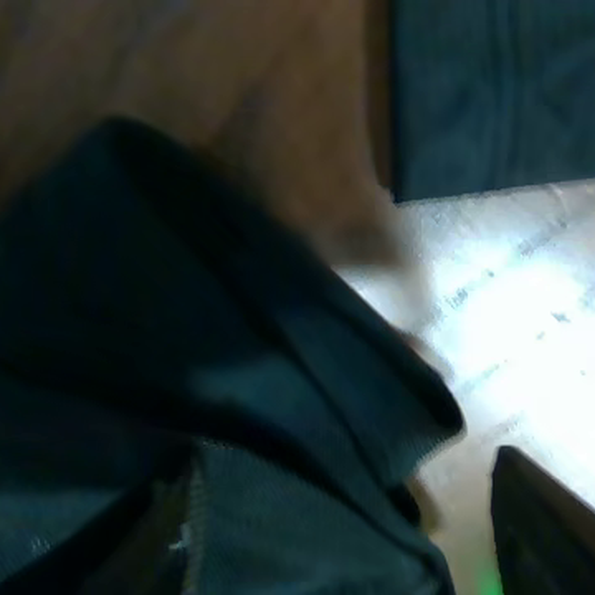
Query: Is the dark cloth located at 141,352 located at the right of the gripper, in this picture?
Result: No
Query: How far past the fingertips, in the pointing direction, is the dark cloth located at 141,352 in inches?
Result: 0.3
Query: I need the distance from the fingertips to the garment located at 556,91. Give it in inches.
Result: 3.0
